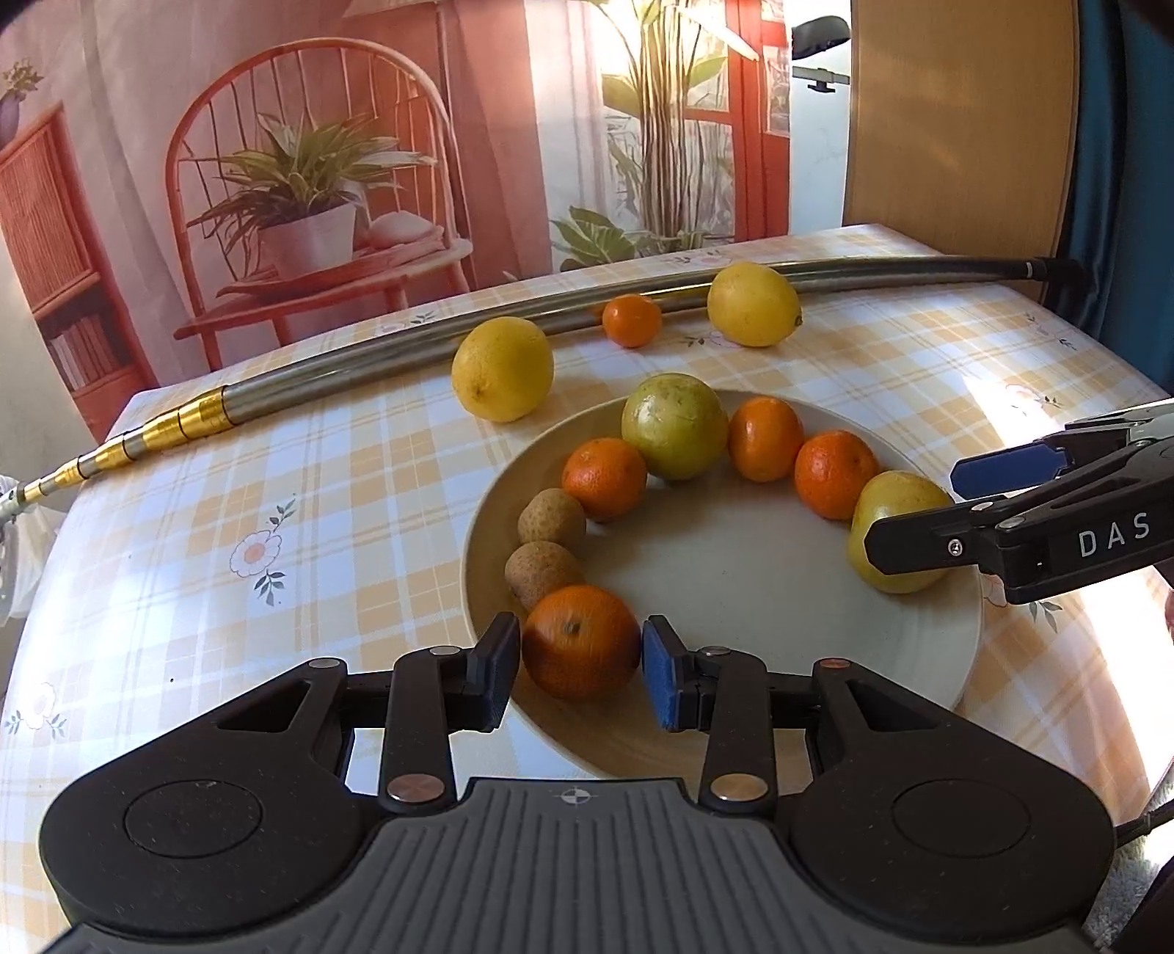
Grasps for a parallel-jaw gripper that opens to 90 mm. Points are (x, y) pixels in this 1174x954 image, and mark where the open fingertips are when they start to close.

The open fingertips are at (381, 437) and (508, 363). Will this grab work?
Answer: No

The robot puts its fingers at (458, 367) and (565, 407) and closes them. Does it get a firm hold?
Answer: Yes

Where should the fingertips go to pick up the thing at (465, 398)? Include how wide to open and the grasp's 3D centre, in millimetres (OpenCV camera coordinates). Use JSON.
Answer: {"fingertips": [[434, 390], [581, 376]], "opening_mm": 82, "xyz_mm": [-38, -63, 294]}

